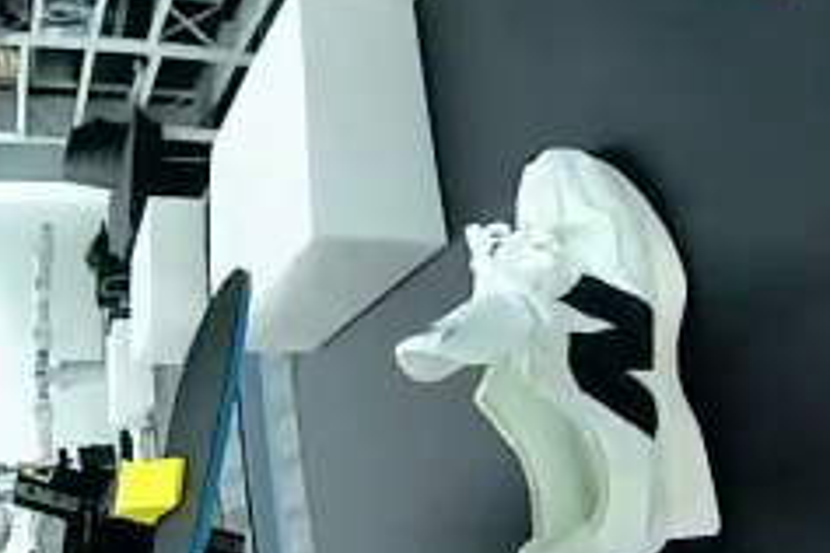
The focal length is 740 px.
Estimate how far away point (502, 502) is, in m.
0.634
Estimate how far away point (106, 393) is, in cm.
378.9
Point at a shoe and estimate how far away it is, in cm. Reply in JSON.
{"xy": [576, 309], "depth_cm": 44.2}
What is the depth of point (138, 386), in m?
2.395
